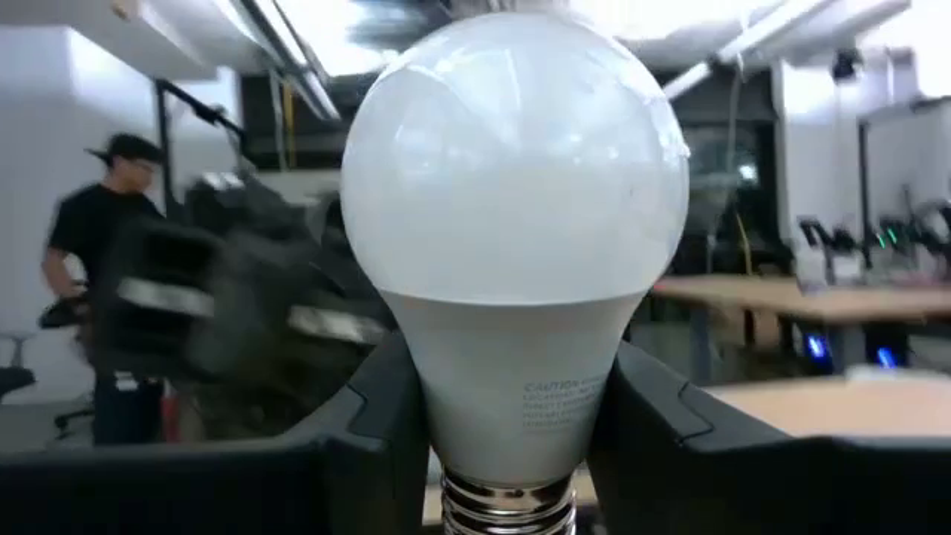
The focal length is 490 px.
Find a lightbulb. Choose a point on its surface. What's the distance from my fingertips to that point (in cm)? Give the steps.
Where the fingertips would meet: at (520, 347), depth ≈ 10.9 cm
Lightbulb: at (513, 187), depth ≈ 6.6 cm
Forward = object depth - fingertip depth = 6.6 - 10.9 = -4.3 cm
Right of the fingertips ≈ -0.5 cm
Down from the fingertips ≈ -2.9 cm
Distance = √(forward² + right² + down²) = √((-4.3)² + (-0.5)² + (-2.9)²) = 5.2 cm
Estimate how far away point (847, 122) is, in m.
3.726
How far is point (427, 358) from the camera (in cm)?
7.8
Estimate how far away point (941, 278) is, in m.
2.469
